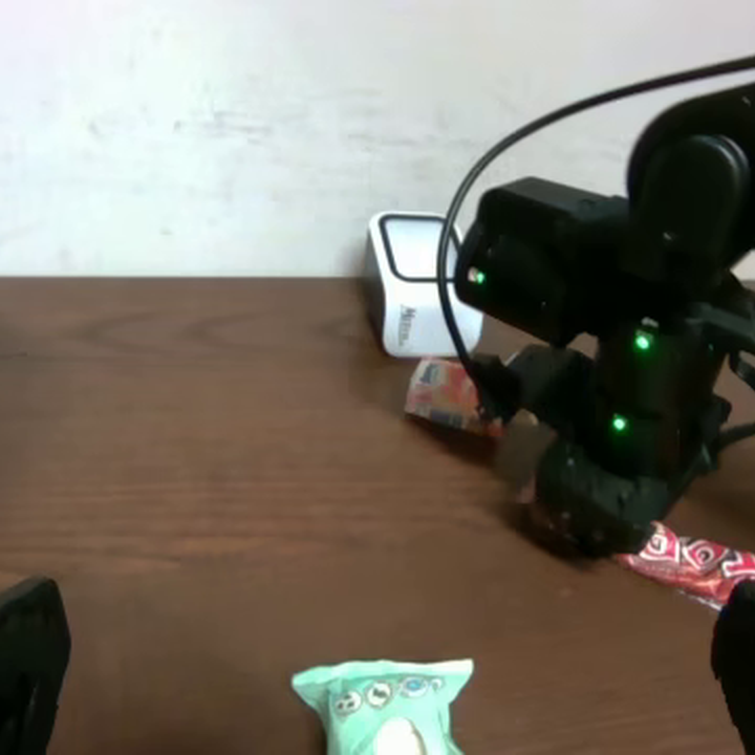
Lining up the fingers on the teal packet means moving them 0 centimetres left and 19 centimetres down.
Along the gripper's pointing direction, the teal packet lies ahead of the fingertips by 14 centimetres.
